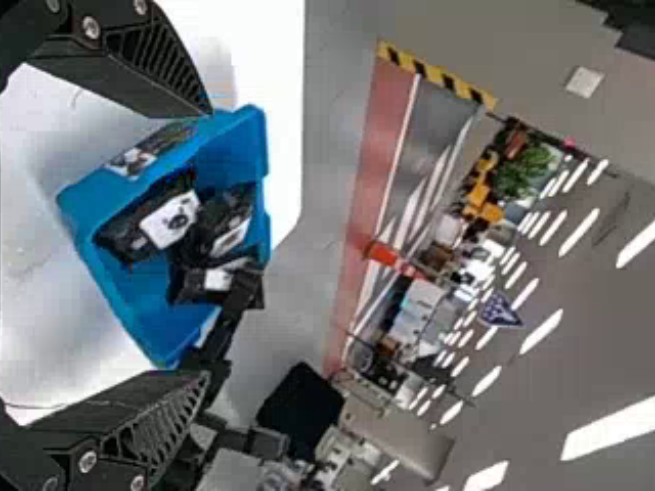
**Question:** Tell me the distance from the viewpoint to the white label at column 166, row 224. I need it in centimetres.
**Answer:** 48.2 cm

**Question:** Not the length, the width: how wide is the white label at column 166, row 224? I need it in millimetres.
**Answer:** 43 mm

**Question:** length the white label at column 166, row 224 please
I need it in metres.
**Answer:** 0.063 m

